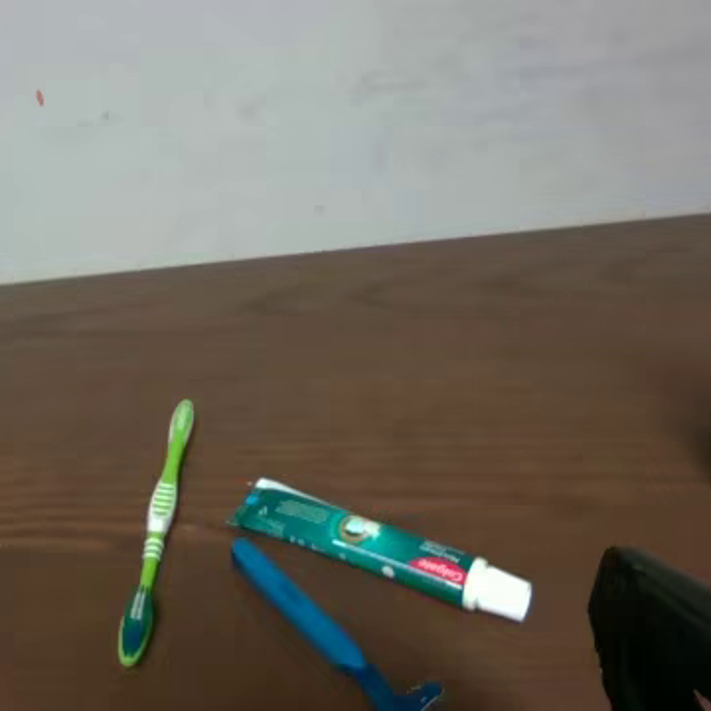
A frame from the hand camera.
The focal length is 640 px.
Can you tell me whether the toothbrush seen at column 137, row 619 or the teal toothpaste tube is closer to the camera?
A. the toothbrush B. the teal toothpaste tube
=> A
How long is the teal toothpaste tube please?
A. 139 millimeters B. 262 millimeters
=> A
